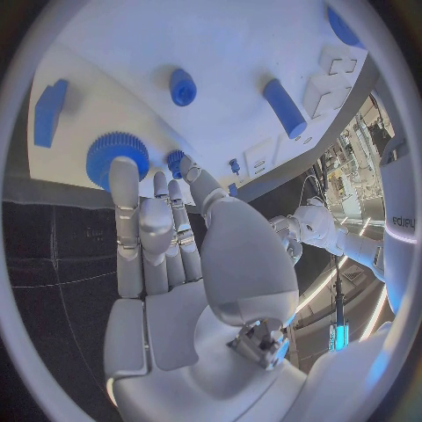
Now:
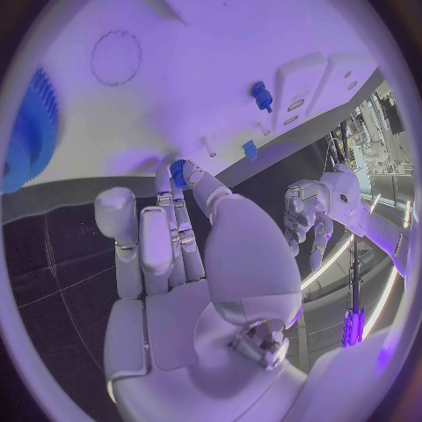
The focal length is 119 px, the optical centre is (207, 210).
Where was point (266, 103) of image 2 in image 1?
[236, 170]
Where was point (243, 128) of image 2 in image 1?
[225, 178]
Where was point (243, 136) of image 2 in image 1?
[228, 180]
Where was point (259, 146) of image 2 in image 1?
[239, 187]
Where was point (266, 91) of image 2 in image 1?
[236, 164]
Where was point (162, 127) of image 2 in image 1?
[181, 179]
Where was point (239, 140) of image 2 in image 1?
[224, 184]
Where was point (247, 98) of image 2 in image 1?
[226, 165]
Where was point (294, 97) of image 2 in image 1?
[257, 160]
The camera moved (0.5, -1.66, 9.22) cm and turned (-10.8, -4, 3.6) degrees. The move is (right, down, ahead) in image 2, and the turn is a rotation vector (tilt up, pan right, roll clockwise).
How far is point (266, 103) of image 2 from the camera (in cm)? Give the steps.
In image 1: (236, 170)
Lens distortion: too large to triangulate
Estimated depth ≈ 7.6 cm
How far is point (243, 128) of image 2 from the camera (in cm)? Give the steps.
In image 1: (225, 178)
Lens distortion: too large to triangulate
Estimated depth ≈ 13.6 cm
